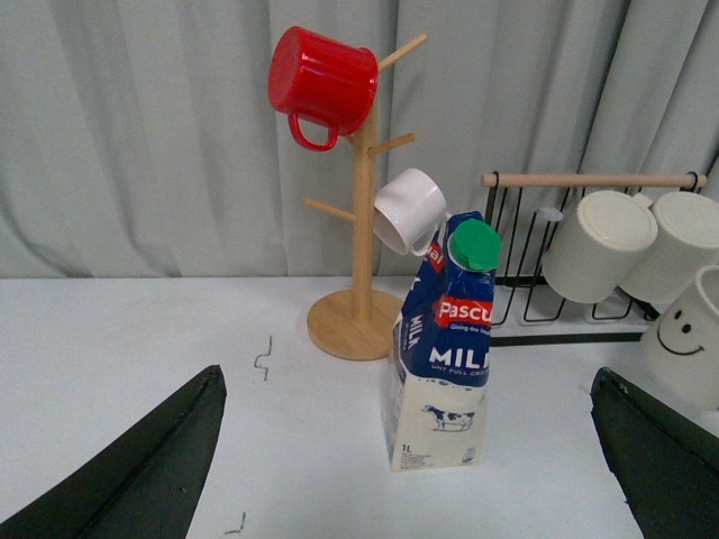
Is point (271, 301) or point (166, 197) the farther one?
point (271, 301)

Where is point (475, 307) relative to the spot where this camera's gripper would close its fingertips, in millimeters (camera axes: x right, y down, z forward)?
(63, -2, 176)

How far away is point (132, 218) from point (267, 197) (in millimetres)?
173

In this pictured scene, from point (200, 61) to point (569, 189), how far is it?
425 millimetres

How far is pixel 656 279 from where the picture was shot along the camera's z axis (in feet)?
1.511

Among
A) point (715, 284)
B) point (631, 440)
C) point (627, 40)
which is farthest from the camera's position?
point (627, 40)

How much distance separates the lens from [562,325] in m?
0.537

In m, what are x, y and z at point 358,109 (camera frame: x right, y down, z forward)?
(-0.001, -0.137, 0.366)

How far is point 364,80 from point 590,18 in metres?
0.263

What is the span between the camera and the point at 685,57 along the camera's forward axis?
0.462m

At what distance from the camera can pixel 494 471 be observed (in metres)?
0.374

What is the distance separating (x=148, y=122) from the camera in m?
0.467

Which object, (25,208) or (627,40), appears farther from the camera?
(25,208)

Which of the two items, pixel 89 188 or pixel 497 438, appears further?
pixel 89 188

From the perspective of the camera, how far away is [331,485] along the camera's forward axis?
0.361 m

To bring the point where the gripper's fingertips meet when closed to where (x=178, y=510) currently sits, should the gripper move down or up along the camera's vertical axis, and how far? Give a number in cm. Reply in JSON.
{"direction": "down", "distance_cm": 2.1}

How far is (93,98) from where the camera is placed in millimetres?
461

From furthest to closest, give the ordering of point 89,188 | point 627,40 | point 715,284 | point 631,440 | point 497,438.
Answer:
point 89,188, point 627,40, point 497,438, point 715,284, point 631,440

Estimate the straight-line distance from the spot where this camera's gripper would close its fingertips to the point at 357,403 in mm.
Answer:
348

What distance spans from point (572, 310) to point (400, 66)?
0.350 metres

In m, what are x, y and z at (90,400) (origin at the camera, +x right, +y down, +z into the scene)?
(-0.262, 0.120, 0.432)

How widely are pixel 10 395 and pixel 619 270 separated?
0.606 meters

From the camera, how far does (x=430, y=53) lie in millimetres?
445

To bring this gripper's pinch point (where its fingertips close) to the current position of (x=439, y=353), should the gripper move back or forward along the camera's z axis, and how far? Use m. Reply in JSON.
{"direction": "forward", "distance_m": 0.188}

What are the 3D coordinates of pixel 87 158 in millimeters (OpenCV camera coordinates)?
(-302, -130, 492)

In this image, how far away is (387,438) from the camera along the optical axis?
1.313ft

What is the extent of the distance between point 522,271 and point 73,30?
579 mm
